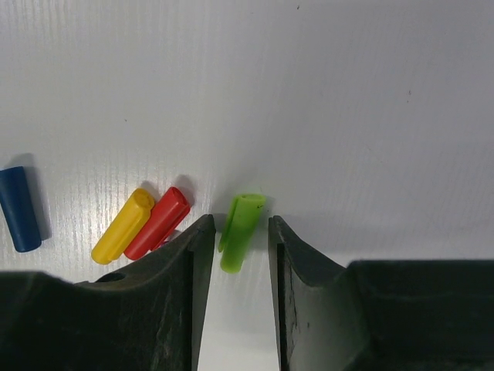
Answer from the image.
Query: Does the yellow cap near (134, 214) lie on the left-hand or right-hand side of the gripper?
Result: left
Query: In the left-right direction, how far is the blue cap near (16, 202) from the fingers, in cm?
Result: left 10.7
